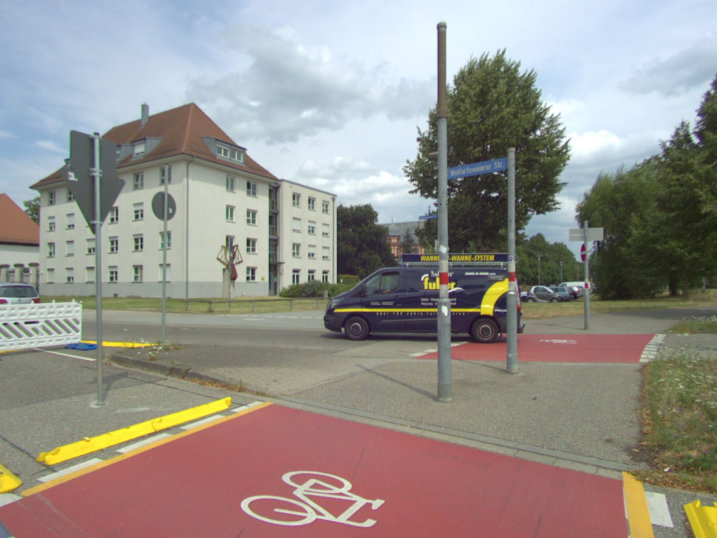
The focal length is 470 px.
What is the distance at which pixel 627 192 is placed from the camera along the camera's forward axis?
118 feet

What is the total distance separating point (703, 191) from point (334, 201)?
42.7 metres

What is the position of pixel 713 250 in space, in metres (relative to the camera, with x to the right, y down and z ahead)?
(22.08, -1.14, 30.12)

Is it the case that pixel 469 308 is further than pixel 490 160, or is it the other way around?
pixel 469 308

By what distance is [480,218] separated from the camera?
74.2 ft

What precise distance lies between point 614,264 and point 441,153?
40068mm

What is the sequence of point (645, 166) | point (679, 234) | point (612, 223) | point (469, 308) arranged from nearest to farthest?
point (469, 308) < point (679, 234) < point (612, 223) < point (645, 166)

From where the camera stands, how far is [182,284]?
123 ft

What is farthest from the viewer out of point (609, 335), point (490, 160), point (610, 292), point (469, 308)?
point (610, 292)

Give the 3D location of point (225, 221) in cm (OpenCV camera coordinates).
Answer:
(-1209, -417, 4170)

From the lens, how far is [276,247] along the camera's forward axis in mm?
49015

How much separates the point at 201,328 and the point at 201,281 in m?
23.4

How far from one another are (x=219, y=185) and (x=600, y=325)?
109 feet

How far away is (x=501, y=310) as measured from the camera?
11.8 metres

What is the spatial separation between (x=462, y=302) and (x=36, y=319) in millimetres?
9946

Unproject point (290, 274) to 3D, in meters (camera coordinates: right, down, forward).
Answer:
(-7.35, 0.51, 49.76)

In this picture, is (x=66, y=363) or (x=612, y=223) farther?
(x=612, y=223)

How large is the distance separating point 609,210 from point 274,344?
33.4m

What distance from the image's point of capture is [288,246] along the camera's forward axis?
49419mm

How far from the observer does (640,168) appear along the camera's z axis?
38053 millimetres

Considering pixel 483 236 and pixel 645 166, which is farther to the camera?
pixel 645 166

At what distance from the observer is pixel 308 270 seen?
52556 mm

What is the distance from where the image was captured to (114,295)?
42.0m
